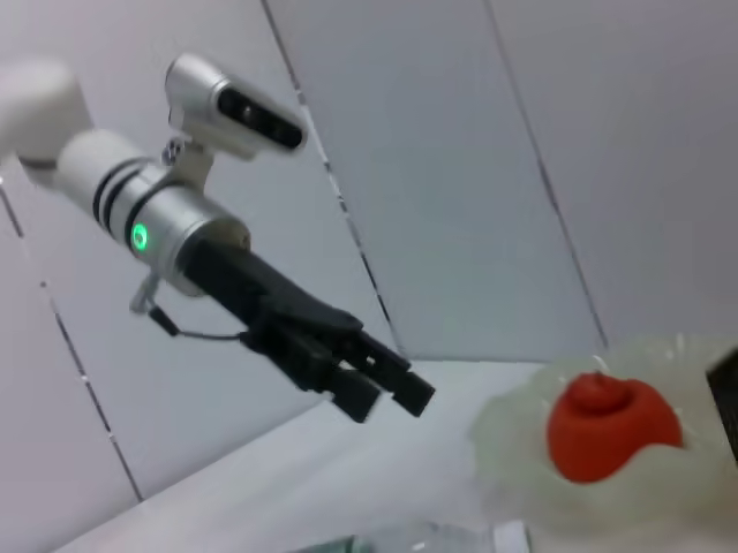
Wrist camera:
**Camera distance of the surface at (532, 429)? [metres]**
0.532

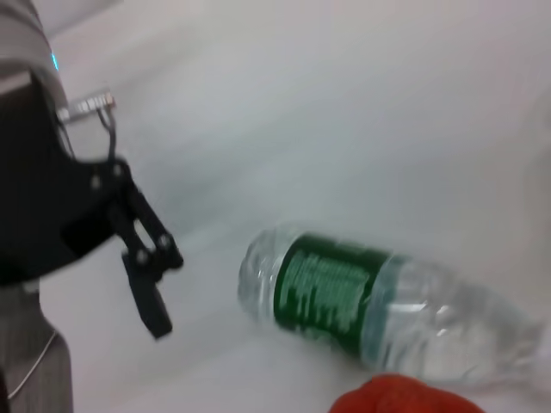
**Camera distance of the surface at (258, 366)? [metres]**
0.322

